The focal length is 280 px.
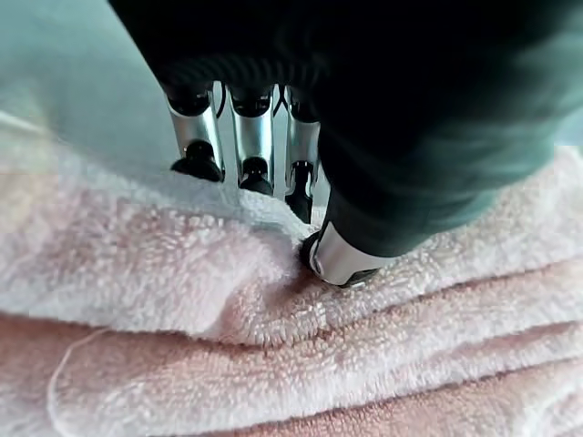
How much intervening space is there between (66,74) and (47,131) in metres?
0.039

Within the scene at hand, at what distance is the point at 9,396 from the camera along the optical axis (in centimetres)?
10.3

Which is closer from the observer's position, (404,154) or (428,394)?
(404,154)

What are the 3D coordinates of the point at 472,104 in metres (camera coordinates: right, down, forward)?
(0.028, -0.021, 0.046)

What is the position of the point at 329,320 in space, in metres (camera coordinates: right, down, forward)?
(0.010, 0.027, 0.089)

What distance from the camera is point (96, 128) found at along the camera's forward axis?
7.43 inches

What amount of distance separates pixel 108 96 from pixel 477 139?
0.225 m

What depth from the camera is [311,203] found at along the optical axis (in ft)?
0.418

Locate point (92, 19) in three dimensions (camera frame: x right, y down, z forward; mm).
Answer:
(-128, -134, 178)

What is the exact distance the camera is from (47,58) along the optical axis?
0.168 m

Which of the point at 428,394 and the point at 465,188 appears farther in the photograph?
the point at 428,394

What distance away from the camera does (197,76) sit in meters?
0.074

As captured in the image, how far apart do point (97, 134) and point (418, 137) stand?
0.688ft

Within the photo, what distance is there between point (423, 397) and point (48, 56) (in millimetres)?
257

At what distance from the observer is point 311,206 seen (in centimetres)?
12.7

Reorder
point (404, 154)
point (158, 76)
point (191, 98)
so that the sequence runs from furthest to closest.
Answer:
point (191, 98) → point (158, 76) → point (404, 154)

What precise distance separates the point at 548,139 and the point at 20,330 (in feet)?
0.583

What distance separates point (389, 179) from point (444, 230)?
2.4 centimetres

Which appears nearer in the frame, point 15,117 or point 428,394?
point 428,394

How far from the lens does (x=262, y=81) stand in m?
0.069

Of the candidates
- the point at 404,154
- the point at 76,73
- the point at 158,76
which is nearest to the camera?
the point at 404,154

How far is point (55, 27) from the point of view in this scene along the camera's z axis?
16.9 cm

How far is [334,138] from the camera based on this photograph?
62 mm
